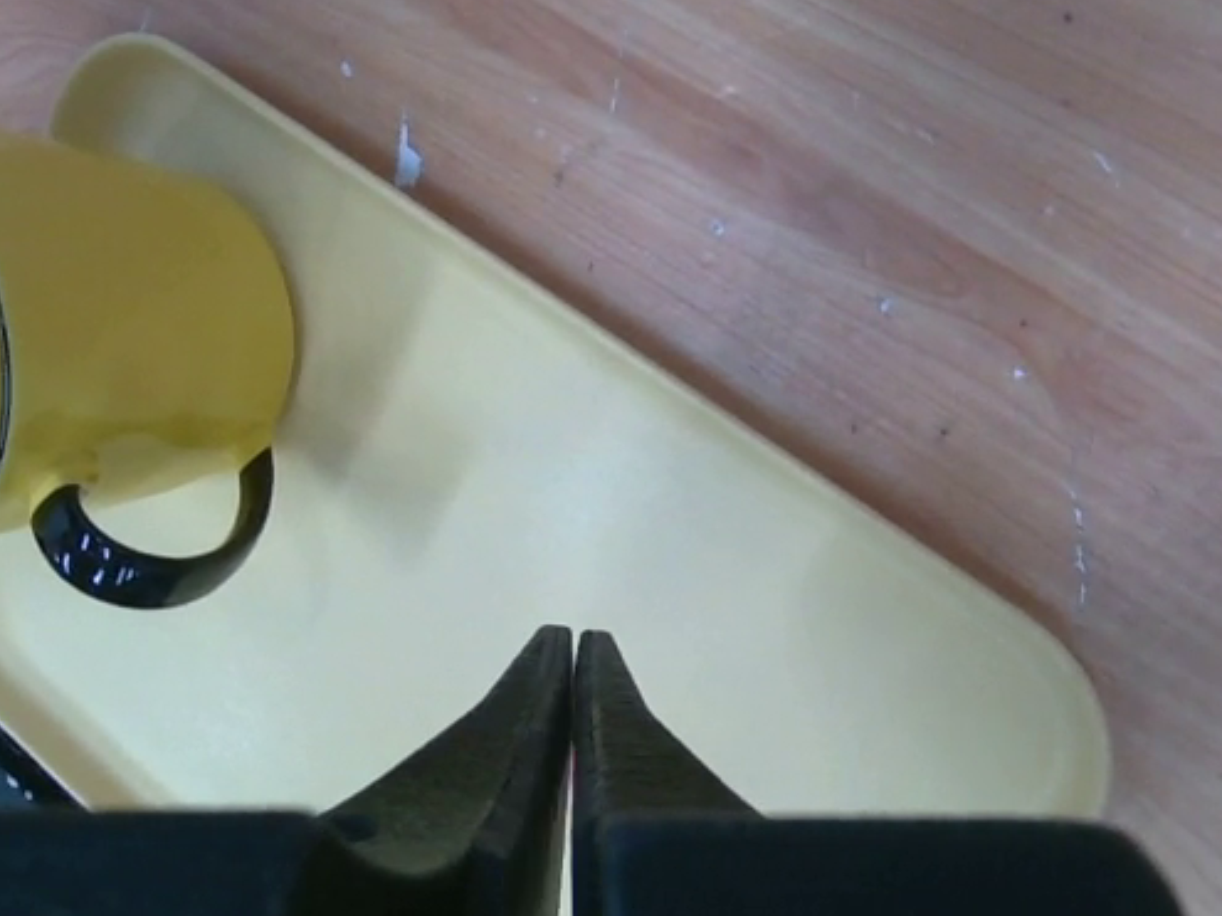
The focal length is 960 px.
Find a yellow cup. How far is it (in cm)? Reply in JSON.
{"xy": [65, 322], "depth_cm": 18.3}
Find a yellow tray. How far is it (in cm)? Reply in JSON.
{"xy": [492, 472], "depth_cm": 23.7}
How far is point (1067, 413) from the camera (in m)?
0.186
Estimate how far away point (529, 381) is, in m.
0.228
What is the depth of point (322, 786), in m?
0.279
